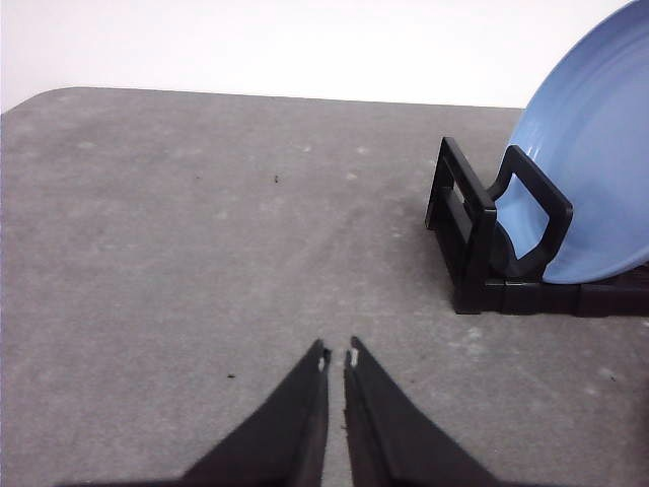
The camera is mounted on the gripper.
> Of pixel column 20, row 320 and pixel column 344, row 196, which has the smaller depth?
Pixel column 20, row 320
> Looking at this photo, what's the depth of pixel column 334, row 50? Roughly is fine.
663 mm
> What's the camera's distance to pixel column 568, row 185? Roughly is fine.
347 mm
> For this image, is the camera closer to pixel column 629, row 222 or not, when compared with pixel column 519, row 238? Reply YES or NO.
YES
